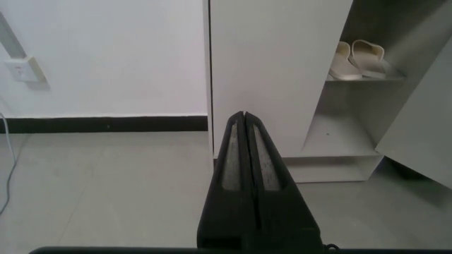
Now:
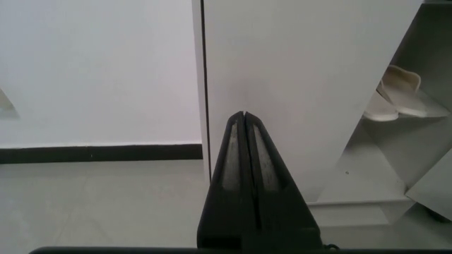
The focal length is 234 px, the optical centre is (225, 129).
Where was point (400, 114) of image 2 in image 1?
[363, 76]
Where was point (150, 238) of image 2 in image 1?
[161, 190]
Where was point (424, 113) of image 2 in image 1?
[384, 75]
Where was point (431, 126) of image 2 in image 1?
[392, 90]
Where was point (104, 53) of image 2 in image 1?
[125, 31]
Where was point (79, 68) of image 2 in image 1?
[104, 45]
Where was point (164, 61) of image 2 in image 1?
[175, 39]
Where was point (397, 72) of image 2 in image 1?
[366, 45]
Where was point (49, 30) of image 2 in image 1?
[82, 12]
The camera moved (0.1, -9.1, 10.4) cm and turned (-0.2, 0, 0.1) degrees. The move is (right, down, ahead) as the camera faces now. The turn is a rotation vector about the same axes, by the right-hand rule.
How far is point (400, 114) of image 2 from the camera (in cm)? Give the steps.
In image 1: (363, 76)
Lens distortion: small
With the camera's turn undone = (363, 76) rotated by (0.2, 0, -0.1) degrees = (363, 75)
Disparity in y = 75 - 114 = -39 px
Pixels from centre = 75 - 129 = -54 px
Depth = (focal length * move down - pixels from centre * move ahead) / disparity = (234 * (-9.1) - (-54) * 10.4) / (-39) = (-2129.4 - (-561.6)) / (-39) = -1567.8 / (-39) = 40.2 cm
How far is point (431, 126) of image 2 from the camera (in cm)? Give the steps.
In image 1: (392, 90)
Lens distortion: small
With the camera's turn undone = (392, 90) rotated by (0.2, 0, -0.1) degrees = (392, 89)
Disparity in x = 392 - 431 = -39 px
Pixels from centre = 392 - 225 = 167 px
Depth = (focal length * move right - pixels from centre * move ahead) / disparity = (234 * 0.1 - 167 * 10.4) / (-39) = (23.4 - 1736.8) / (-39) = -1713.4 / (-39) = 43.9 cm
